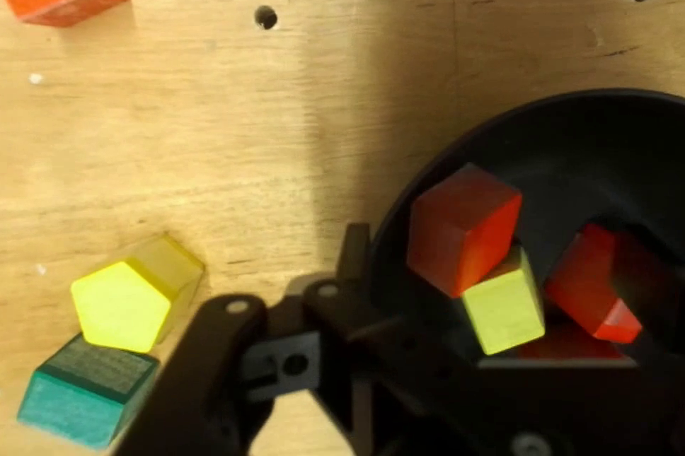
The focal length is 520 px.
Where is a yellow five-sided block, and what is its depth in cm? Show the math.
Position in the image: (134, 295)
Edges: (117, 257), (164, 336)
Apparent size = sqrt((164 - 117)**2 + (336 - 257)**2) = 92 px
Real size ~ 3.8 cm
Distance from the camera = focal length * real size / apparent size = 520 * 3.8 / 92 = 21.5 cm
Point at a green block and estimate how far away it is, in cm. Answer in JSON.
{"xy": [90, 384], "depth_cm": 22.4}
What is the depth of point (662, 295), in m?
0.135
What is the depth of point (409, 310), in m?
0.235
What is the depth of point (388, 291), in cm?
21.6
